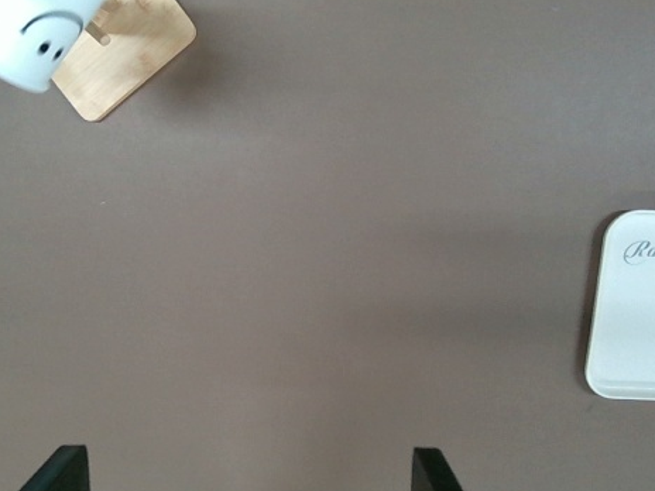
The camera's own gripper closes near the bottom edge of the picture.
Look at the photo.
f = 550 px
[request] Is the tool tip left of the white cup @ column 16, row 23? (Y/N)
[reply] N
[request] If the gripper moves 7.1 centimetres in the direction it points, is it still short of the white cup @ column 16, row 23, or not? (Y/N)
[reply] Y
